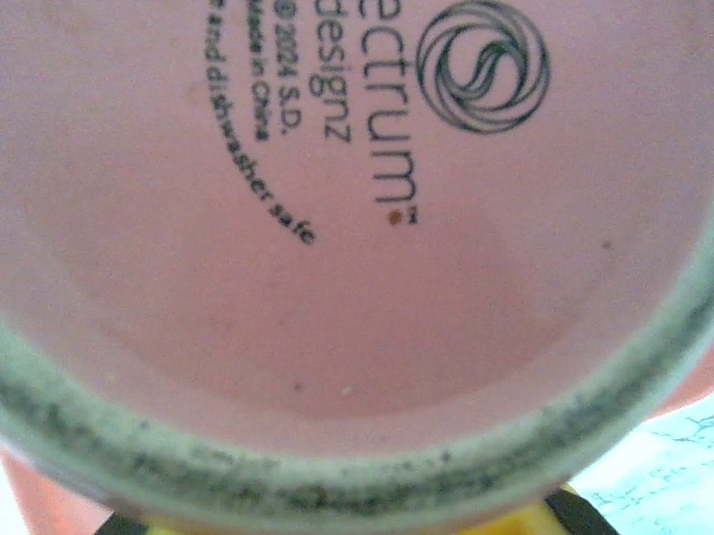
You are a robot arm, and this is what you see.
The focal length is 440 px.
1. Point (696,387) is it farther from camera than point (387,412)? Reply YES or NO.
YES
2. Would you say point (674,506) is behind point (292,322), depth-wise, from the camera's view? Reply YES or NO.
YES
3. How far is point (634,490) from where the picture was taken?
approx. 17.1 centimeters
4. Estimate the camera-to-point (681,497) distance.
approx. 17.1 centimeters
